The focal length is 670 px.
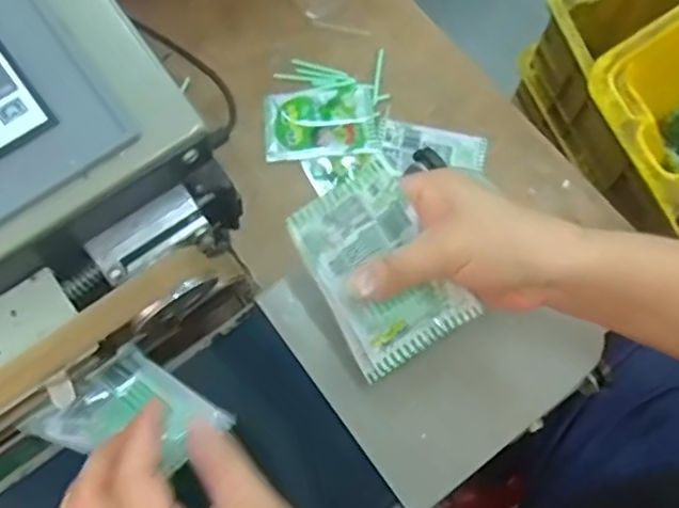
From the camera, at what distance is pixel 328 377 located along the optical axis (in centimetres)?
38.2

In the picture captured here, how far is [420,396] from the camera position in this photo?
38.7cm

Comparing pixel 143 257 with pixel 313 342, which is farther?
pixel 313 342

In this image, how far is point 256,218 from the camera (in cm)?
58.5

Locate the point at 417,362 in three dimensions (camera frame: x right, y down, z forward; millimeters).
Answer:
(46, 63, 390)

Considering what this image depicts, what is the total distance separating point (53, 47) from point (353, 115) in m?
0.351

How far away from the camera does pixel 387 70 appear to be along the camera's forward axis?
64.1 cm

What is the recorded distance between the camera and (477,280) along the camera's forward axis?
12.92 inches

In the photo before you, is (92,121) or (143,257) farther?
(143,257)

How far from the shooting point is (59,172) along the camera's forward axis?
0.279 metres

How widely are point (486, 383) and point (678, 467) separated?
0.630ft

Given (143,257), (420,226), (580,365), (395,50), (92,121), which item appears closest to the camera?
(92,121)

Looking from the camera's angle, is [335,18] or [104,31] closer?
[104,31]

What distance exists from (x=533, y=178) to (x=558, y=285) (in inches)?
11.59

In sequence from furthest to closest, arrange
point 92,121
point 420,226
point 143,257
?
point 420,226 → point 143,257 → point 92,121

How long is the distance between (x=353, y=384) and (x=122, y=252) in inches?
5.91

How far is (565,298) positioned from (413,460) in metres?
0.127

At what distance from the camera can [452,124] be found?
624mm

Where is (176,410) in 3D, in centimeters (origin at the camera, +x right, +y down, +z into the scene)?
(-8.2, 7.9, 33.7)

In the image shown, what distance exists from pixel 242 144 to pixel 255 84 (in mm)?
69

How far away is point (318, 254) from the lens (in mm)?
343

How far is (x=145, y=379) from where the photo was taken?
0.345 m

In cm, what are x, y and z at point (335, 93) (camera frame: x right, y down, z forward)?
(-0.3, -14.8, 61.2)
